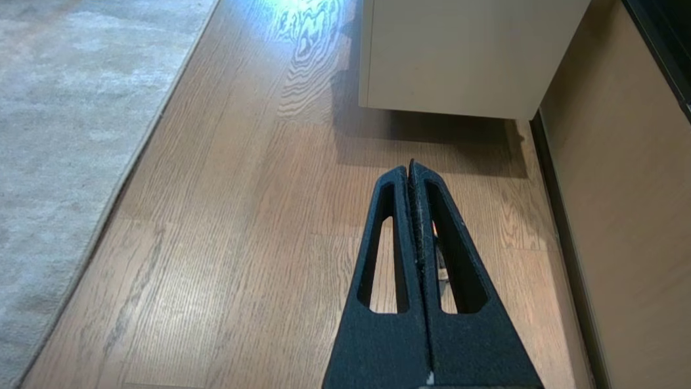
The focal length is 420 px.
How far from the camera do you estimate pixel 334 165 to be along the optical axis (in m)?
0.96

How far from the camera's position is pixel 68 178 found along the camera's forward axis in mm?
914

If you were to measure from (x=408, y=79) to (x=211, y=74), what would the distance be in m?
0.57

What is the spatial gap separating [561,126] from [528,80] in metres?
0.13

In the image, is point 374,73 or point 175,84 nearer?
point 374,73

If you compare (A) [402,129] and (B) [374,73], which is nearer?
(B) [374,73]

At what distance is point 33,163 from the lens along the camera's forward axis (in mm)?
937

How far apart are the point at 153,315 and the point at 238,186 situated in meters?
0.30

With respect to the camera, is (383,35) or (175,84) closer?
(383,35)

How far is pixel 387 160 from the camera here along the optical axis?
97.0 centimetres

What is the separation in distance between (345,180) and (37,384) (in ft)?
2.07

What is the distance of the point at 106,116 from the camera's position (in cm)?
102.6

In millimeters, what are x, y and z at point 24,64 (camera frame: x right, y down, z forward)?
(-821, -335, 1129)

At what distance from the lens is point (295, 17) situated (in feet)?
4.26

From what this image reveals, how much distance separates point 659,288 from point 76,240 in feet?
3.20

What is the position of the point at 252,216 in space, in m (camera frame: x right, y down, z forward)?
(-0.188, 0.042, 0.872)

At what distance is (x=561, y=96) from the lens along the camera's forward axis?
87.3cm

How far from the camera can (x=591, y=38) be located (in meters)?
0.76

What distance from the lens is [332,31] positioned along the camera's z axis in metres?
1.26

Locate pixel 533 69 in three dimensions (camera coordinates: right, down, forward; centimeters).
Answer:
(36.4, -24.4, 79.5)

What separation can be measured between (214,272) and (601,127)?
0.74 m

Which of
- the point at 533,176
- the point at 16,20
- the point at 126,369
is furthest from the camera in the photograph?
the point at 16,20

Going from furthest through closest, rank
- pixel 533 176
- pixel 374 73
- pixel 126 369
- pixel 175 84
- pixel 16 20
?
pixel 16 20 → pixel 175 84 → pixel 533 176 → pixel 374 73 → pixel 126 369
